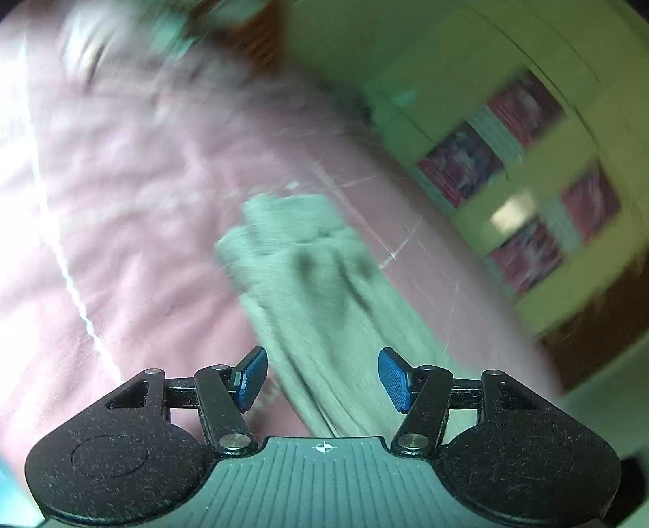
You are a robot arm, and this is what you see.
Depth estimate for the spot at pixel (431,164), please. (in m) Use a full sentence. The spot at pixel (431,164) sits 1.75 metres from the camera.
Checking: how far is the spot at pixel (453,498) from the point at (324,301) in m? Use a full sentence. Between the spot at pixel (453,498) and the point at (324,301), the distance is 0.17 metres.
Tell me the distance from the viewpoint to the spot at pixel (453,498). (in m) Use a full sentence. Seen from the camera, the spot at pixel (453,498) lies at a depth of 0.04 metres.
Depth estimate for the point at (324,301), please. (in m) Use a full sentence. The z-distance from the camera to the point at (324,301) is 0.21 metres.
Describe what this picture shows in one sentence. A black two-fingered gripper with blue tips is held over a pale green piece of cloth lying on a pink, quilted-looking surface, with a yellow-green area bearing dark patterned rectangles at the upper right.
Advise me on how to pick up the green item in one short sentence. Pinch a fold of the soft material between the fingers and lift it gently.
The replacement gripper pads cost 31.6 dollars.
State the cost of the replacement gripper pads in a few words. 31.6 dollars
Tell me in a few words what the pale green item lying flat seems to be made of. Soft fabric
